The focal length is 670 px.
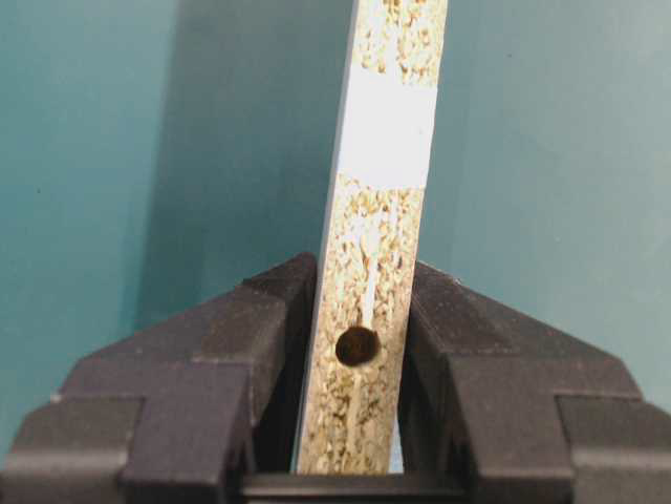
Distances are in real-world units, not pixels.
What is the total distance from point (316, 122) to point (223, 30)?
0.029m

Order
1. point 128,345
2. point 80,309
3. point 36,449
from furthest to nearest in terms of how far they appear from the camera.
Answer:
point 80,309 → point 128,345 → point 36,449

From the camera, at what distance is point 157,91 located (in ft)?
0.491

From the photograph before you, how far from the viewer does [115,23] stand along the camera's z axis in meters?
0.149

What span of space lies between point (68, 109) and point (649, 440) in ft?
0.429

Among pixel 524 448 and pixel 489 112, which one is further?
pixel 489 112

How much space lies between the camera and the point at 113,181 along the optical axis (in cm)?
14.9

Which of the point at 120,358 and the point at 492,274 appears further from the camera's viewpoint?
the point at 492,274

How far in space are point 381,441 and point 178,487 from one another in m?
0.066

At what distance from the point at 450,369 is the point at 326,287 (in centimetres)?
4.3

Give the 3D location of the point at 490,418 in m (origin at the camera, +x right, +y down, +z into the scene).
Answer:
(0.019, 0.019, 0.074)

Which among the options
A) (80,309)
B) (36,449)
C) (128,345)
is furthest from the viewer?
(80,309)

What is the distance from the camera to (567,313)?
155 millimetres

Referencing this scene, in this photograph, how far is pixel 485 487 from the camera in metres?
0.067

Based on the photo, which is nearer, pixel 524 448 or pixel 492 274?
pixel 524 448

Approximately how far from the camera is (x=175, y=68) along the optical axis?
5.91 inches

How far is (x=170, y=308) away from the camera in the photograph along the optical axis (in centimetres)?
14.9

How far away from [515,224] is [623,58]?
47 mm

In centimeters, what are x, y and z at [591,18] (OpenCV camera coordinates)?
(6.3, -5.4, 15.6)

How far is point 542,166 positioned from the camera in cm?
15.5

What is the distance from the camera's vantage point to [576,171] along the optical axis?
0.156 meters

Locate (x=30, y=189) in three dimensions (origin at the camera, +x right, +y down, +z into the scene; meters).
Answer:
(-0.065, -0.013, 0.148)
